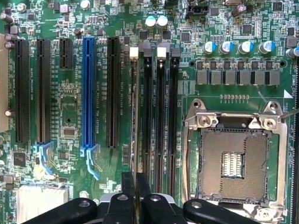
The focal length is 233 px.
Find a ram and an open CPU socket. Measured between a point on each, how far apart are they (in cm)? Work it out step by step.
Ram: at (136, 118), depth ≈ 19.0 cm
Open CPU socket: at (231, 160), depth ≈ 18.2 cm
Offset across the image ≈ 8.1 cm
Depth offset = 19.0 − 18.2 = 0.8 cm
Distance = √(offset across the image² + depth offset²) = √(8.1² + 0.8²) = 8.1 cm
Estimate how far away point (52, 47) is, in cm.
20.4
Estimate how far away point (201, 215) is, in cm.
8.8
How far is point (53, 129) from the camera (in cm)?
20.6
